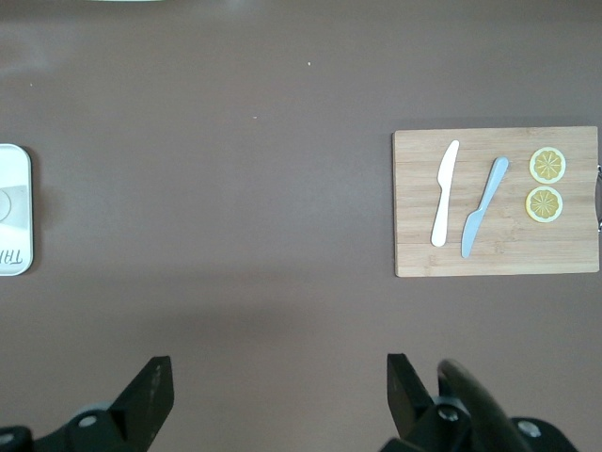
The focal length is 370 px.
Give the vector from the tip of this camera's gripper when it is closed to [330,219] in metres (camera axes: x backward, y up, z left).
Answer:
(-0.439, 0.072, -0.056)

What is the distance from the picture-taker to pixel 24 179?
1.979ft

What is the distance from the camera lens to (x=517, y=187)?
58.8 cm

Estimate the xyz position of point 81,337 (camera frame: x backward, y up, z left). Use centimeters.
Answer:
(-61.0, -18.6, 37.5)

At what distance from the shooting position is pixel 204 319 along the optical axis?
23.90 inches

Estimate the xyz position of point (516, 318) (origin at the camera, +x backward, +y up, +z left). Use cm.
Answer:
(-60.0, -15.2, -35.5)

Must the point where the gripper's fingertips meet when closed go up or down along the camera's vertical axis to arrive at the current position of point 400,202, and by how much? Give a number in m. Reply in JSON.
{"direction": "up", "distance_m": 0.099}

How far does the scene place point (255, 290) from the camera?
60.5cm

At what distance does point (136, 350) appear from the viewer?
60.9cm

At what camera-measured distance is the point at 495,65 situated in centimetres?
59.5

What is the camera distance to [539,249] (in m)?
0.590

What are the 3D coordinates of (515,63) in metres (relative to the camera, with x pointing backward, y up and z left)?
(-0.595, 0.270, -0.351)

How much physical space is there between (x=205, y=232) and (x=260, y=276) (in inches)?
4.60

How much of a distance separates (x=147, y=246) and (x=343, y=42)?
470mm

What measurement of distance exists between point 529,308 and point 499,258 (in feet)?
0.329

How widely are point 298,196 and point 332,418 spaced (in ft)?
1.231

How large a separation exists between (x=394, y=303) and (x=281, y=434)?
29.0 centimetres

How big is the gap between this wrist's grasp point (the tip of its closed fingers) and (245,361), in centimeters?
48.0

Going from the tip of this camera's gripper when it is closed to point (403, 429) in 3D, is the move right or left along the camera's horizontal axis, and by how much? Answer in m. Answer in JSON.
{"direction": "right", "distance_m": 0.045}

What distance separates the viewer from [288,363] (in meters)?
0.606

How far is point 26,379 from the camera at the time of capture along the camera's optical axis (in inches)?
24.10

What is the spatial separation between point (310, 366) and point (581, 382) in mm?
451
